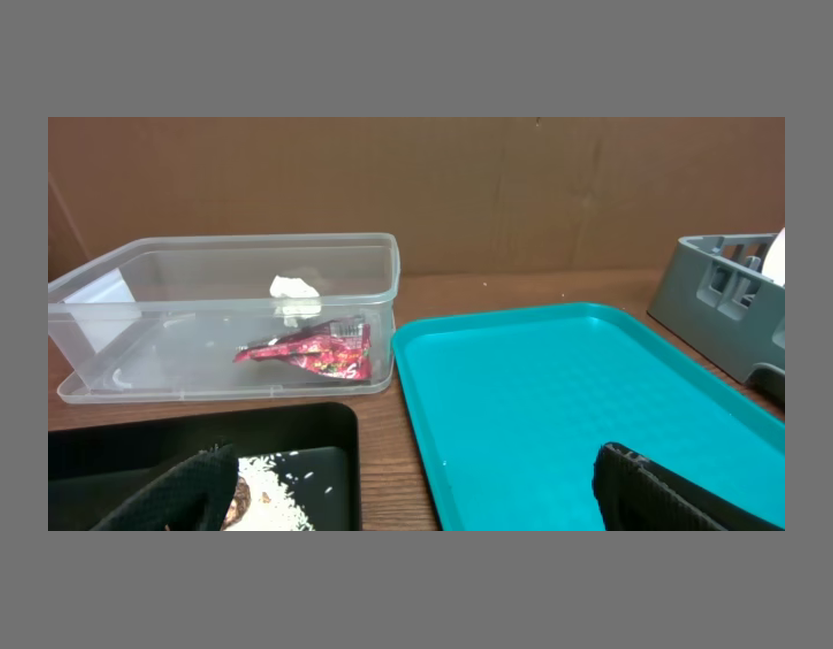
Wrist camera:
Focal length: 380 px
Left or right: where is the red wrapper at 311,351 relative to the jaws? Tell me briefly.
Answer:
Confirmed: left.
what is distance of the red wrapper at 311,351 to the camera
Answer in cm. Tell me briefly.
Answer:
About 33.6 cm from the camera.
